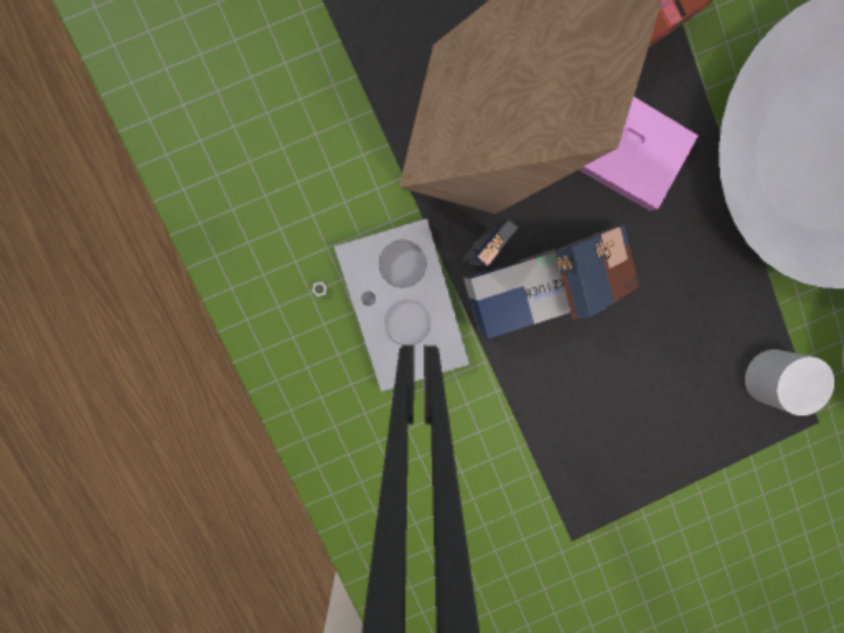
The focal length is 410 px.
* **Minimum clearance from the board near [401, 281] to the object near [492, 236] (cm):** 1.8
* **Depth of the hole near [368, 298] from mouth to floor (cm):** 0.7
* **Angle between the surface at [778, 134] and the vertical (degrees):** 90
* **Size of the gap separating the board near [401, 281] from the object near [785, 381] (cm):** 22.6
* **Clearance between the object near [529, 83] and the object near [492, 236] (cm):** 1.1
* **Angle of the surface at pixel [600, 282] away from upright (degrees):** 55
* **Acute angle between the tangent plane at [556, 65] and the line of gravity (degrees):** 24
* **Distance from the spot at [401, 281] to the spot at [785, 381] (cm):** 29.2
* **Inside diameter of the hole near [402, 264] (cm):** 3.4
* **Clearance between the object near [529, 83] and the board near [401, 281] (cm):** 1.8
